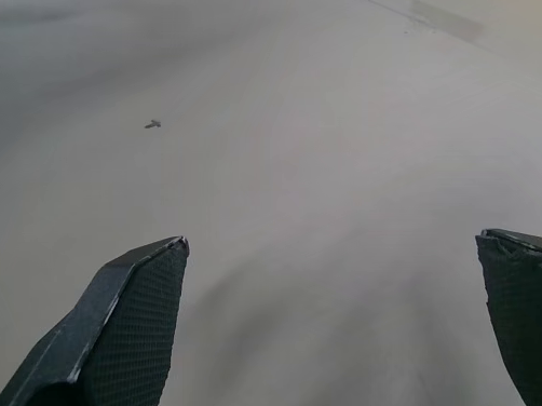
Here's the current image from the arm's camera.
Can you tell if the spot at pixel (126, 328) is more than 20 cm away from the camera? (yes/no) -> no
Which is nearer in depth, the spot at pixel (306, 253) or the spot at pixel (290, 351)? -> spot at pixel (290, 351)
the depth at the spot at pixel (22, 366) in cm? -> 6.4
Would the spot at pixel (306, 335) be farther from the viewpoint than the spot at pixel (393, 28)? (yes/no) -> no
how far is the spot at pixel (306, 335) from the spot at pixel (22, 366) in real life
Measure in cm. -> 9.1
what is distance of the spot at pixel (246, 396) to the camera
Measure in cm. -> 12.4
Say how far the spot at pixel (126, 328) is from the spot at pixel (246, 396). Measure in cm. -> 6.6
